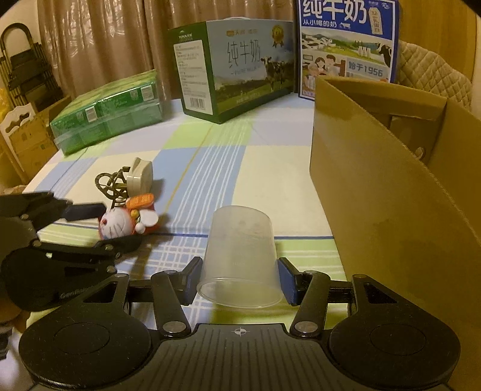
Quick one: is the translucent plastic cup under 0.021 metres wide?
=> No.
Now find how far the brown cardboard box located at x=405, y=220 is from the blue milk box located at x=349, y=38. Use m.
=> 0.437 metres.
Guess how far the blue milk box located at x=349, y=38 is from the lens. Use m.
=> 0.314 metres.
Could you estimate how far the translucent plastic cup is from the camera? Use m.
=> 0.117 metres.
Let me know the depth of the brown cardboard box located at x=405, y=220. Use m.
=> 0.087 metres.
